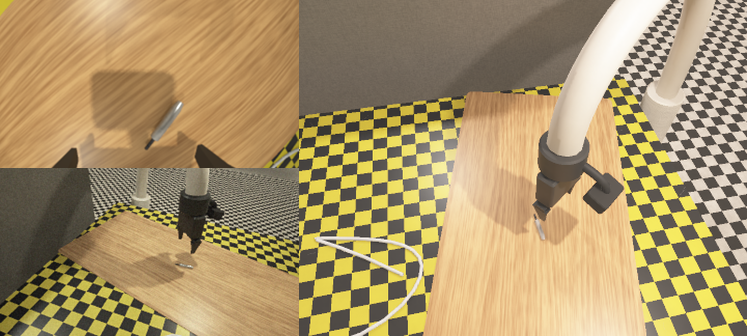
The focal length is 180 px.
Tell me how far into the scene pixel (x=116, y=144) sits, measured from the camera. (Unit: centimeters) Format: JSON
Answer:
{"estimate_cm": 15.5}
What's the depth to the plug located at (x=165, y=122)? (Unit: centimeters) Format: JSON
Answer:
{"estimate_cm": 14.9}
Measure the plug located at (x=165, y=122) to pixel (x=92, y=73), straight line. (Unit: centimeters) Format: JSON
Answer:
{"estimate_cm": 7.4}
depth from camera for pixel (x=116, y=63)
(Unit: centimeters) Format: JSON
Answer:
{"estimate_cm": 13.8}
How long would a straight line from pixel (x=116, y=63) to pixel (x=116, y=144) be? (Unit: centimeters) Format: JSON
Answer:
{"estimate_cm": 7.5}
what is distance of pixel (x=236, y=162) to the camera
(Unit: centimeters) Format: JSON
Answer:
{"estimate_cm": 19.2}
